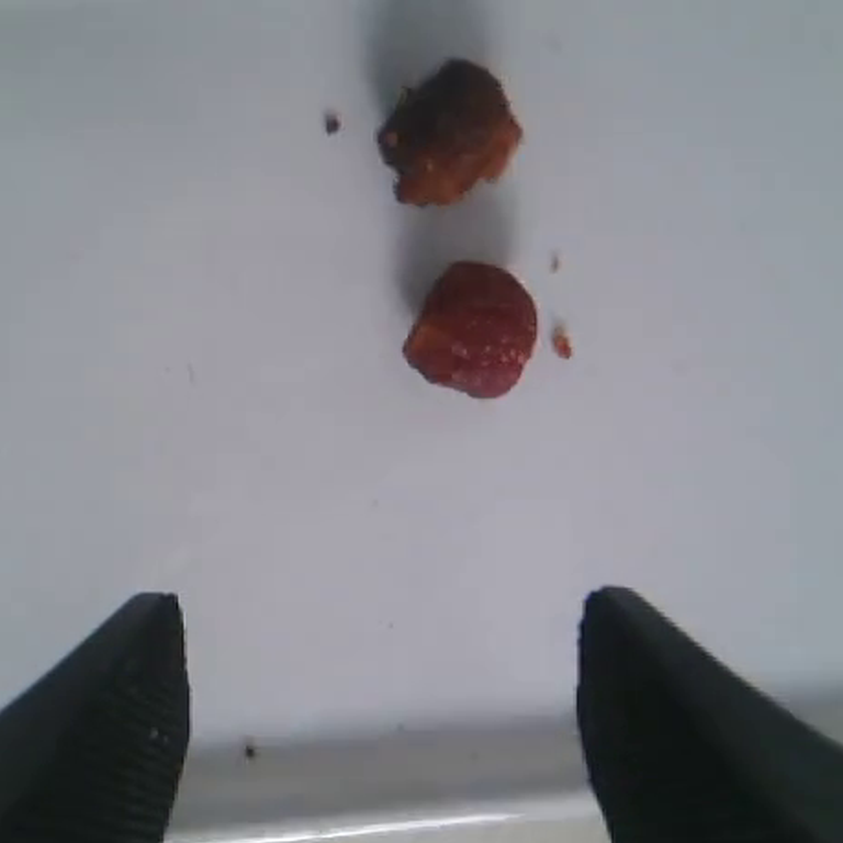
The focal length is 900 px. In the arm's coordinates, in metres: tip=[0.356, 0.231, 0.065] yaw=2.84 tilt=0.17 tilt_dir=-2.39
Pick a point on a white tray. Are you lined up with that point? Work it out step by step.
White tray: at (67, 366)
Where the gripper would land: (346, 478)
Gap right in the picture ≈ -0.059 m
Gap up in the picture ≈ 0.025 m
Picture right, in the arm's axes = (cos(yaw), sin(yaw)) = (cos(2.84), sin(2.84)) = (-0.955, 0.297)
Picture up, in the arm's axes = (-sin(yaw), cos(yaw)) = (-0.297, -0.955)
Move = gap right × picture right + gap up × picture up = -0.059 × (-0.955, 0.297) + 0.025 × (-0.297, -0.955) = (0.049, -0.041) m
Target = tip + move = (0.356, 0.231) + (0.049, -0.041) = (0.405, 0.190) m
Length of the move = √(0.049² + (-0.041)²) = 0.064 m
Lined up (within 0.02 m)? 0.064 ≥ 0.02, so no
